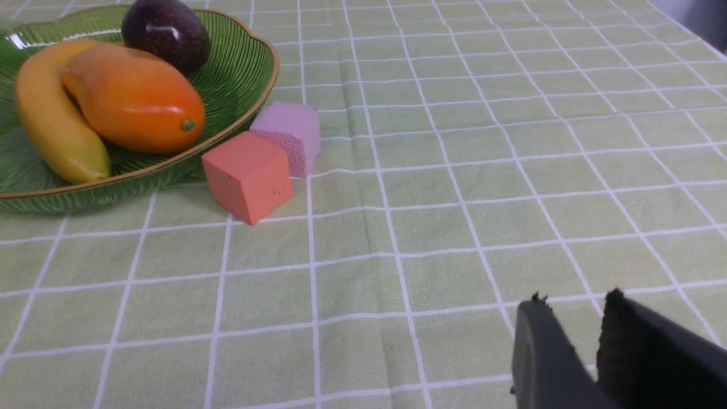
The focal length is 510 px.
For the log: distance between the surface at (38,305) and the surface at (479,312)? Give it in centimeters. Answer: I get 22.3 centimeters.
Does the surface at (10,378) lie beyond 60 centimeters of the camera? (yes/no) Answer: No.
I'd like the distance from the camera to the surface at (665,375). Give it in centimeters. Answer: 8.4 centimeters.
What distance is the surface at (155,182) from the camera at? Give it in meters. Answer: I'd estimate 0.305 meters.
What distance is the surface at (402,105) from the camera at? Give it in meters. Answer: It's about 0.404 meters away.
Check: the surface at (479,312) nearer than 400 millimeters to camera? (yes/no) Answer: Yes.
